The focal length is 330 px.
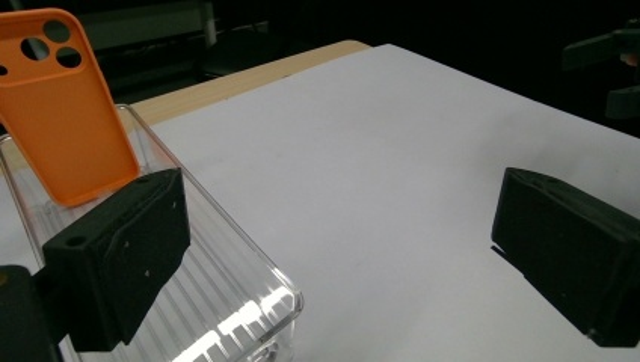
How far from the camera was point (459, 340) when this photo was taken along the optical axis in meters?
0.240

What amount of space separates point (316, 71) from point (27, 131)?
15.58 inches

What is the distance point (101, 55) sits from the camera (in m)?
1.800

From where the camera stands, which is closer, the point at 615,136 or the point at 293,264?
the point at 293,264

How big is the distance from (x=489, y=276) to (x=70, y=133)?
0.378 meters

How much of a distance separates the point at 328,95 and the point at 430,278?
1.023 feet

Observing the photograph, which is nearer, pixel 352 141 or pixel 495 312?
pixel 495 312

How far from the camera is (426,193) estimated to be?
353 millimetres

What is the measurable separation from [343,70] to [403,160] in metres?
0.244

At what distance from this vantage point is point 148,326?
8.88 inches

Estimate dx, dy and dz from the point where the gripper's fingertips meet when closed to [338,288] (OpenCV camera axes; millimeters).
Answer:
(6, 84, 150)

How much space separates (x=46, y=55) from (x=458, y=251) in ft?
5.393

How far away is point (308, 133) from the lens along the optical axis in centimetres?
41.6

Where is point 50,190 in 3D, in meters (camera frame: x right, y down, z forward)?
(-0.231, 0.009, 0.279)

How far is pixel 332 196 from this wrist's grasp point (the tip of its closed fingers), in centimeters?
22.7

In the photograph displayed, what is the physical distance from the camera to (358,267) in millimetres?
278

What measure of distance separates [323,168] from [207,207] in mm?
132

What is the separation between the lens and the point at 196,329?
227 millimetres

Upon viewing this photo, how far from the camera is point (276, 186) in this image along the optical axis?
342mm

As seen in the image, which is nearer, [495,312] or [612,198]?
[495,312]

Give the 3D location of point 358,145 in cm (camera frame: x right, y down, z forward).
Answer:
(4.8, -4.4, 40.6)

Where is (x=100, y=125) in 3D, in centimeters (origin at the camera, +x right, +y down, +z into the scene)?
(-19.3, -4.8, 28.6)

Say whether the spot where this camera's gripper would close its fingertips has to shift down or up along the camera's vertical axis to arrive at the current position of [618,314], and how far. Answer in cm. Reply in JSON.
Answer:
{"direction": "down", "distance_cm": 2.4}

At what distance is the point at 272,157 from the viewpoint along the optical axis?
37.5 centimetres

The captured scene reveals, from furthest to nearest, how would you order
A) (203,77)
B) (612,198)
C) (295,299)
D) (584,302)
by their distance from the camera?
(203,77)
(612,198)
(295,299)
(584,302)

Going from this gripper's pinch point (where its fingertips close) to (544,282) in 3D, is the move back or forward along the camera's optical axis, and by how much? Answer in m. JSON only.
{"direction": "back", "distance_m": 0.035}

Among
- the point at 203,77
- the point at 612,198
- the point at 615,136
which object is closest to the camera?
the point at 612,198
